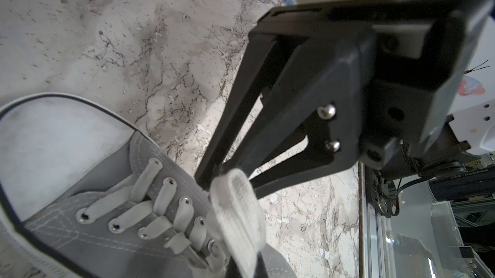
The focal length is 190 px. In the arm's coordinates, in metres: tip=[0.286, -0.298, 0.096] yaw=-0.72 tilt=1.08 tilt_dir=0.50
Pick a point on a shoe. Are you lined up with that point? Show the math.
Shoe: at (91, 202)
Spot straight below the gripper: (190, 262)
Error right in the picture ~ -0.074 m
Error up in the picture ~ 0.027 m
Picture right, in the arm's axes = (cos(yaw), sin(yaw)) = (cos(-0.72), sin(-0.72)) = (0.752, -0.659)
Picture up, in the arm's axes = (-sin(yaw), cos(yaw)) = (0.659, 0.752)
Move = error right * picture right + error up * picture up = -0.074 * (0.752, -0.659) + 0.027 * (0.659, 0.752) = (-0.038, 0.069) m
Target = tip + move = (0.286, -0.298) + (-0.038, 0.069) = (0.248, -0.229) m
Distance to move = sqrt((-0.038)**2 + 0.069**2) = 0.079 m
Lined up (within 0.02 m)? 0.079 >= 0.02, so no
